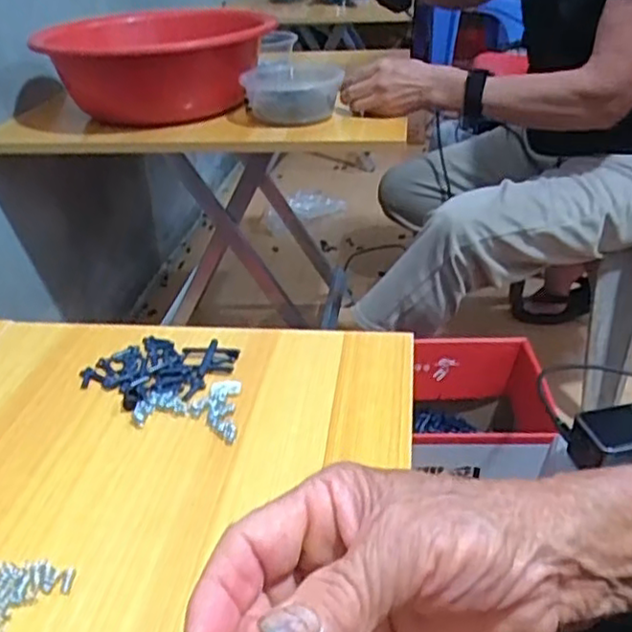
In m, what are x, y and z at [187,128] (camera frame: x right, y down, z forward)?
(-0.172, -0.250, 0.894)

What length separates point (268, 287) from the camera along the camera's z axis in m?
1.186

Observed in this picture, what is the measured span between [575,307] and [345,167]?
98.9cm

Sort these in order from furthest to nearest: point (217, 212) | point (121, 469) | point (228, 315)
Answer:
point (228, 315) → point (217, 212) → point (121, 469)

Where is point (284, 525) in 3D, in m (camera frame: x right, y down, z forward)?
(-0.011, 0.071, 0.228)

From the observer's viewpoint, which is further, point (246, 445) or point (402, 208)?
point (402, 208)

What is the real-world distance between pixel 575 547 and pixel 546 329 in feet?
3.976

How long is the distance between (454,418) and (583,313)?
1.604ft

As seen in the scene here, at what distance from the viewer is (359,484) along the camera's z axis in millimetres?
240

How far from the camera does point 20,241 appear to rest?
105.3cm

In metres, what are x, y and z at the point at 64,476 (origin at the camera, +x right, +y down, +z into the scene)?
(-0.137, 0.087, 0.364)

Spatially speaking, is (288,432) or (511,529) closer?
(511,529)

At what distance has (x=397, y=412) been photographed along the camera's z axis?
0.400m

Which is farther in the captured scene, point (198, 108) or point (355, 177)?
point (355, 177)

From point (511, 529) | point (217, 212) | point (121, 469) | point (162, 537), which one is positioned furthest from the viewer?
point (217, 212)

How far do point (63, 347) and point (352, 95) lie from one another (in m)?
0.595

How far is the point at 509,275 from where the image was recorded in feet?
3.056

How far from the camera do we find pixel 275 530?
0.227m

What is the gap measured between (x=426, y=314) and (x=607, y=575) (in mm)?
710

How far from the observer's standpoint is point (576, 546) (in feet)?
0.736

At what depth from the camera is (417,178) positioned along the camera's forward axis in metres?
1.187

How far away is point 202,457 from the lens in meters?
0.371

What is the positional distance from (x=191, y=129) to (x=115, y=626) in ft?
2.360
